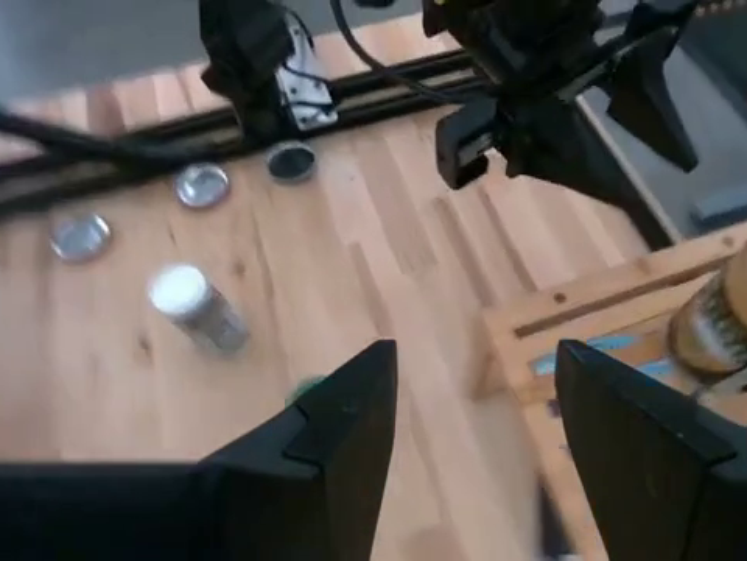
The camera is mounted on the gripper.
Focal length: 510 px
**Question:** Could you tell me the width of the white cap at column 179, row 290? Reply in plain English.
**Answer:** 1.7 inches or so.

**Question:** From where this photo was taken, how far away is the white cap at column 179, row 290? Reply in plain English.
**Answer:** About 16.4 inches.

